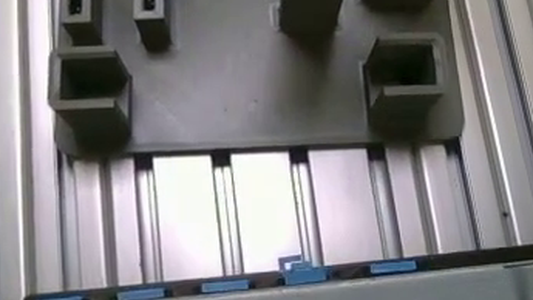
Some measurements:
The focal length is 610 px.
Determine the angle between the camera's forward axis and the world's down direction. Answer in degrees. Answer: 17
